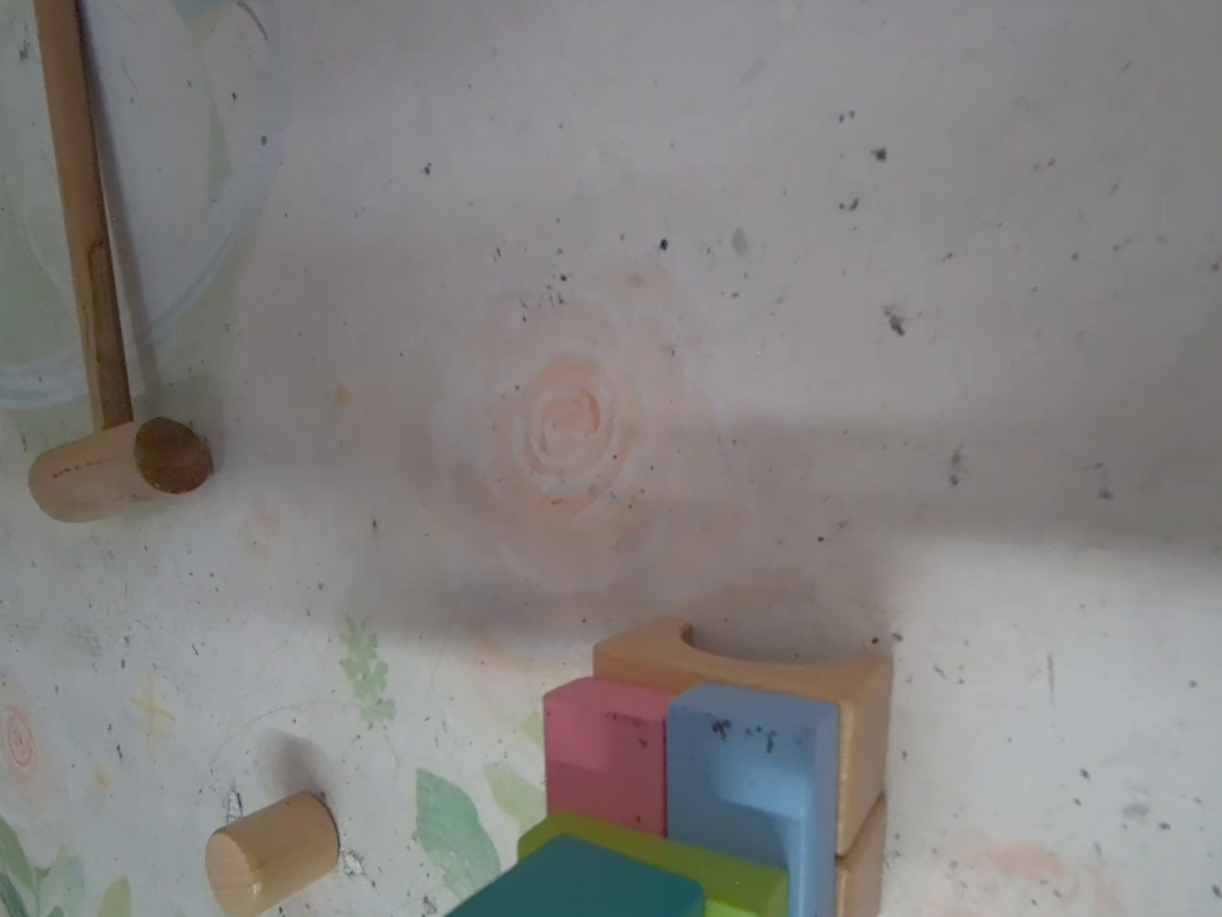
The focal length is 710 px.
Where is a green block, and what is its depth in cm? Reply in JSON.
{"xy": [740, 885], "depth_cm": 11.9}
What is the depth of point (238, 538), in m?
0.26
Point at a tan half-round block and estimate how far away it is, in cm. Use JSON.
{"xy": [648, 654], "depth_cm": 15.2}
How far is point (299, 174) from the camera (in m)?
0.22
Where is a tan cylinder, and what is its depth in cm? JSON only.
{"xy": [272, 854], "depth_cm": 23.6}
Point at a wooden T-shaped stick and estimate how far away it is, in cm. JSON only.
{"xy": [131, 464], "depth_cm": 23.7}
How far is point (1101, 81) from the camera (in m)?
0.13
